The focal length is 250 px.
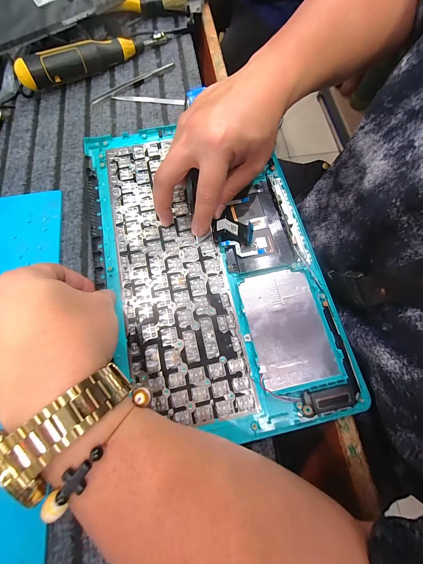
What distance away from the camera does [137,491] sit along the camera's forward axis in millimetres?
118

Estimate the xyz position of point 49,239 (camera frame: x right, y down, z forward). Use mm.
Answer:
(-182, -49, 270)

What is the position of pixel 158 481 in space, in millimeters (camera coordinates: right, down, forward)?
(-25, 93, 123)

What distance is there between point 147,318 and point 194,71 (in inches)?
14.43

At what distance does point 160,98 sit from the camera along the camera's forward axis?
0.332 meters

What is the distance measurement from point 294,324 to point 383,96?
23.0cm

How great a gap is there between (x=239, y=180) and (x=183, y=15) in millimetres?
370

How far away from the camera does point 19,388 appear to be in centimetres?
12.3

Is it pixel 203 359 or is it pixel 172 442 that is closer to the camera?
pixel 172 442

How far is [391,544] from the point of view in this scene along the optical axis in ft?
0.529

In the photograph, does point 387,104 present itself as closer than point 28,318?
No

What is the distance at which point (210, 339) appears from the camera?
24.6cm

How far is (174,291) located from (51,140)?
268mm

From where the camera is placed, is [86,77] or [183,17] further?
[183,17]

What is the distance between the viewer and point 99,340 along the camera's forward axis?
0.154 m

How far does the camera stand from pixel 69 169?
0.297m

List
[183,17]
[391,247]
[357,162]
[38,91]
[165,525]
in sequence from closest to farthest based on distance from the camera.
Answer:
[165,525] < [391,247] < [357,162] < [38,91] < [183,17]

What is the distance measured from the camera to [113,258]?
0.266 m

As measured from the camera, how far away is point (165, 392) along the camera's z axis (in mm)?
232

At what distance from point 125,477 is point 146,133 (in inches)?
13.48

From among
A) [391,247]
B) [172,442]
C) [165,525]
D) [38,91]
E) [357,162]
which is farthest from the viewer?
[38,91]

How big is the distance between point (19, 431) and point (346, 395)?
23.9cm

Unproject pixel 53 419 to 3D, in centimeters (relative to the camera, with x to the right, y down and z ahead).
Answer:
(-7.4, 6.3, 11.8)
